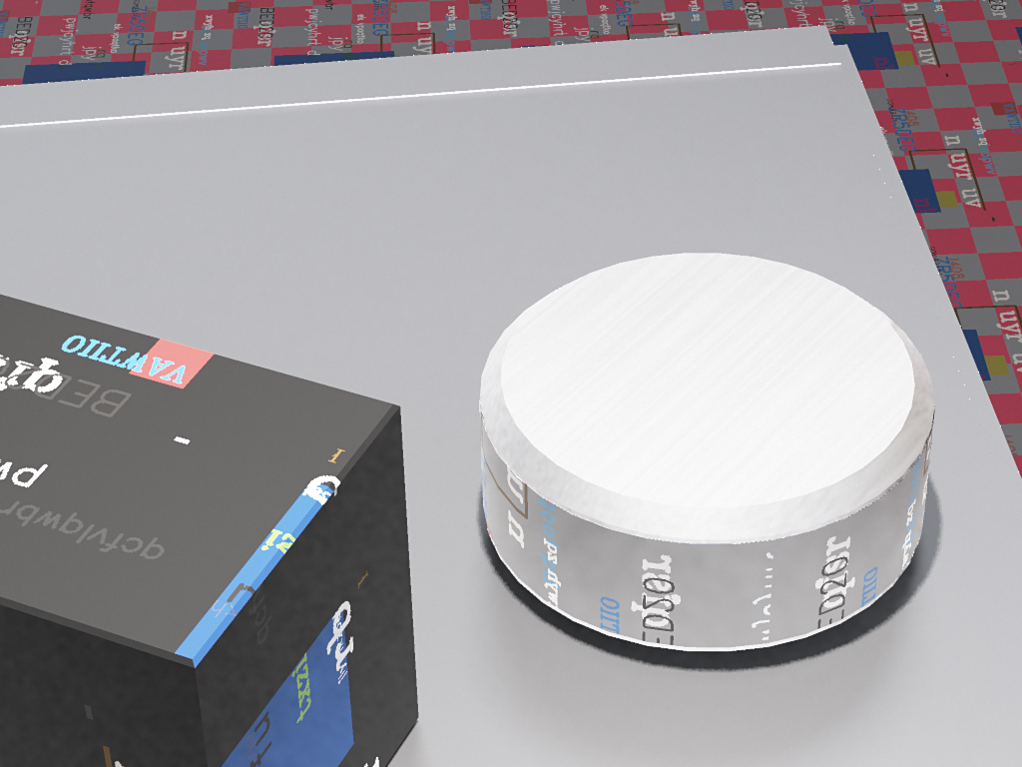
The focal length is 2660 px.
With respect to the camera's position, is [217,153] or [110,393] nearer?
[110,393]

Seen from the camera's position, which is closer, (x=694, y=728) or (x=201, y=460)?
(x=201, y=460)

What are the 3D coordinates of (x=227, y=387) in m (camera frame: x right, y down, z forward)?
(-0.046, 0.001, 0.434)

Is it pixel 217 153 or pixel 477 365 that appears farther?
pixel 217 153

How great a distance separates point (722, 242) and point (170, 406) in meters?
0.192

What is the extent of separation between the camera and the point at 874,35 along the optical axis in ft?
9.473

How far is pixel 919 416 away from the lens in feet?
1.597

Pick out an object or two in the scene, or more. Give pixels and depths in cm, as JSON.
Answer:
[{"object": "can", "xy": [706, 451], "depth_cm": 47.8}]

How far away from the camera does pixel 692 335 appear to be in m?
0.505

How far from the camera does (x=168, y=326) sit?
0.569 metres

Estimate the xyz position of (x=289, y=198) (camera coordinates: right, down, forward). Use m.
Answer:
(-0.050, -0.042, 0.606)

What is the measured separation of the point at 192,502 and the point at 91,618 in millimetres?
29

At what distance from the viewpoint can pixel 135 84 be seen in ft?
2.117

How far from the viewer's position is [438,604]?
0.499m

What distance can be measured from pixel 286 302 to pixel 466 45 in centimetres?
234.0

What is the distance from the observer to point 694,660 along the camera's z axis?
1.593ft

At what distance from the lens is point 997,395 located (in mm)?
2392
